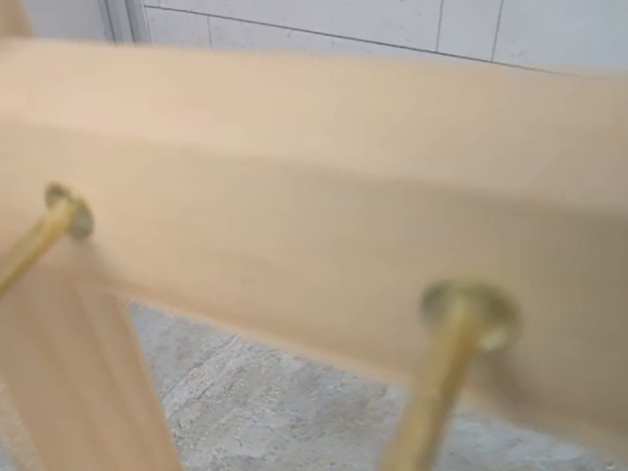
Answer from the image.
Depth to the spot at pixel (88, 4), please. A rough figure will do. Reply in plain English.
The spot at pixel (88, 4) lies at roughly 25 in from the camera.
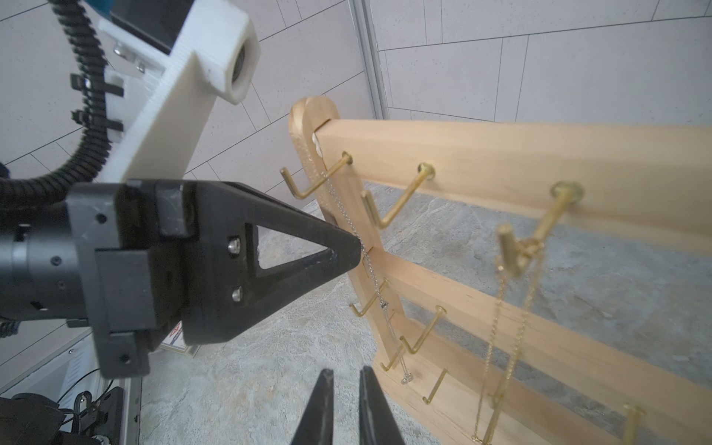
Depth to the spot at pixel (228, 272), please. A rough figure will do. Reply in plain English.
The spot at pixel (228, 272) lies at roughly 4 in from the camera.
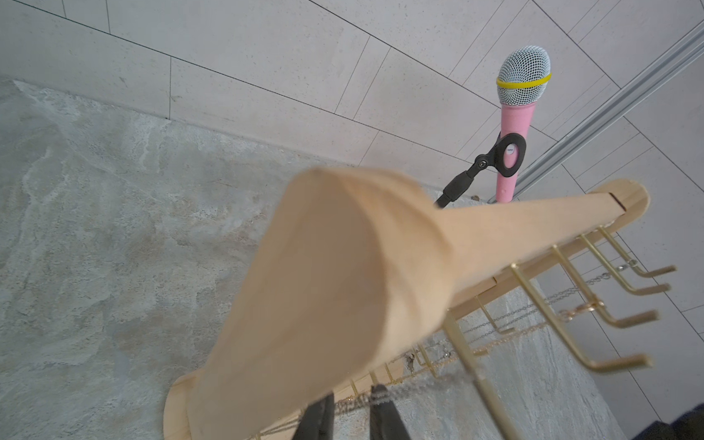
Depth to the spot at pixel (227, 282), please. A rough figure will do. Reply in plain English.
The spot at pixel (227, 282) lies at roughly 12 in from the camera.
